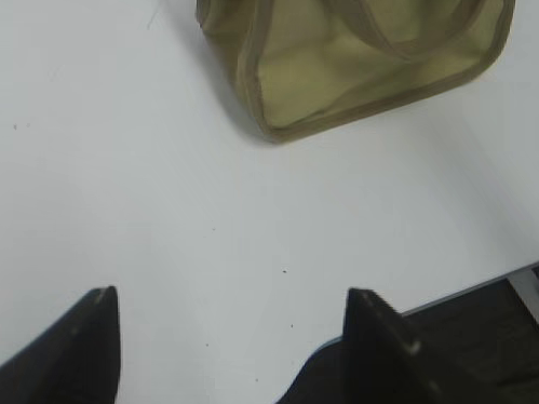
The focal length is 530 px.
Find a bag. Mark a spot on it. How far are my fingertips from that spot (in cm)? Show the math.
Where the fingertips would meet: at (230, 325), depth ≈ 12.0 cm
Bag: at (361, 41), depth ≈ 38.7 cm
Forward = object depth − fingertip depth = 38.7 − 12.0 = 26.7 cm
Right of the fingertips ≈ 10.0 cm
Down from the fingertips ≈ -13.6 cm
Straight-line distance = √(forward² + right² + down²) = √(26.7² + 10.0² + (-13.6)²) = 31.6 cm
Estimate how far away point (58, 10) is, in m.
0.496
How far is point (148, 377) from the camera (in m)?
0.330
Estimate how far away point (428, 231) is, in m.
0.391
